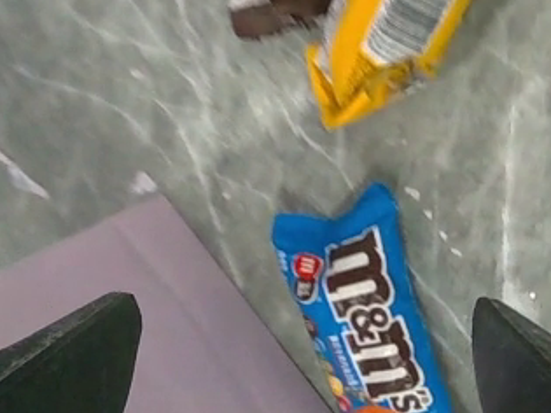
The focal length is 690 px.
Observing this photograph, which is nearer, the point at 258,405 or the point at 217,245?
the point at 258,405

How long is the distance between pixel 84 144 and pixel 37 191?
1.82 inches

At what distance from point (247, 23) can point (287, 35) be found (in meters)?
0.024

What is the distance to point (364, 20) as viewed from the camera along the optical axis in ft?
0.766

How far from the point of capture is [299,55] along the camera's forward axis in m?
0.286

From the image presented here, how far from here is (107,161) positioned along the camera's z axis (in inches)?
13.74

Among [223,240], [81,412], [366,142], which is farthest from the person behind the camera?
[223,240]

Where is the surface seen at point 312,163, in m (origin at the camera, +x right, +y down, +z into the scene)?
(0.016, -0.018, 0.299)

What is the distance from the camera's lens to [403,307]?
278 millimetres

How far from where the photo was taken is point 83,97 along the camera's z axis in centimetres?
34.4

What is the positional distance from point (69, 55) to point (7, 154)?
74mm

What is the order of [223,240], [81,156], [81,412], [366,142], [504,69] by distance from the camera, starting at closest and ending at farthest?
1. [81,412]
2. [504,69]
3. [366,142]
4. [223,240]
5. [81,156]

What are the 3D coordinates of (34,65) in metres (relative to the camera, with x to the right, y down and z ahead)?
(-0.119, -0.070, 0.351)

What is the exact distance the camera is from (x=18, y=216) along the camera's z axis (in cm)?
38.9

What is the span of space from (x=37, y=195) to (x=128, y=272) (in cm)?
11.3

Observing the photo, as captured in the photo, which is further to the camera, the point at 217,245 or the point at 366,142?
the point at 217,245

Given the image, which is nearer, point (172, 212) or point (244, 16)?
point (244, 16)

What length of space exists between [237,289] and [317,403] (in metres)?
0.068

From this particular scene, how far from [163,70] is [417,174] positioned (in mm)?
125

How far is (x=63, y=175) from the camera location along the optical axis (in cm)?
36.5

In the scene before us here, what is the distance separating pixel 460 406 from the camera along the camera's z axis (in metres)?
0.302

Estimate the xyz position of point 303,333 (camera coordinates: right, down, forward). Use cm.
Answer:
(1.4, 6.1, 32.9)

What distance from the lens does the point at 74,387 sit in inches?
4.51
